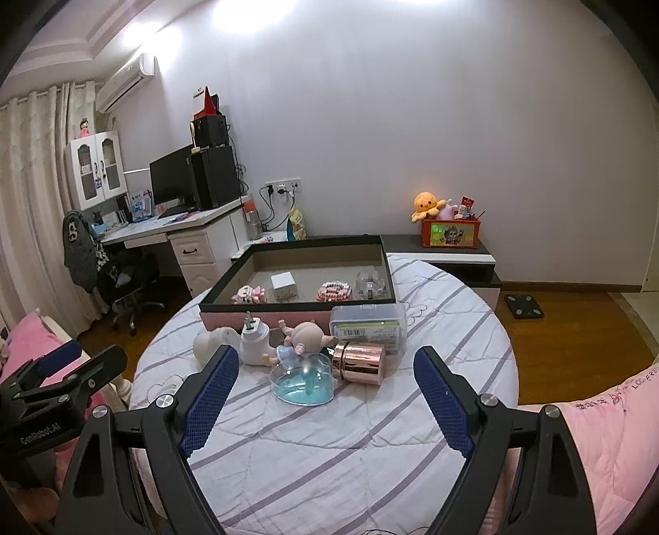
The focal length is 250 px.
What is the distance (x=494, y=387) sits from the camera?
0.22 m

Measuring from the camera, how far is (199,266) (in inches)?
52.55

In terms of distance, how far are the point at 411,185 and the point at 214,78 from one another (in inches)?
61.27

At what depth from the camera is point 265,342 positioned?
29.5 centimetres

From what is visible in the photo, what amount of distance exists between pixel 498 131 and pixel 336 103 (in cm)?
98.7

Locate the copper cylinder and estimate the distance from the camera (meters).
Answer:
(359,363), 0.250 meters

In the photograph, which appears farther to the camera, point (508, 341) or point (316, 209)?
point (316, 209)

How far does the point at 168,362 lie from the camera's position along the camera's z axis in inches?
12.31

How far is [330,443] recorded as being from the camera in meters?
0.20

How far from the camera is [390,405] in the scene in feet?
0.76

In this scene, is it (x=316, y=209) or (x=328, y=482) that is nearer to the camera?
(x=328, y=482)

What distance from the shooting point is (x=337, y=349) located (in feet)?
0.87

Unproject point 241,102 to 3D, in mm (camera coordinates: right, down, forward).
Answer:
(-550, -1187, 1304)

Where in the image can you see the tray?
[288, 307]

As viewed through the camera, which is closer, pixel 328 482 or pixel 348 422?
pixel 328 482

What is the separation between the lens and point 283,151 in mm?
1433

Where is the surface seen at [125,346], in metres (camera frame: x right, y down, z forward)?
(-1.485, 0.479, 1.412)

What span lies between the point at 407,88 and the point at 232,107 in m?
1.12

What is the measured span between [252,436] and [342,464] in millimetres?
94
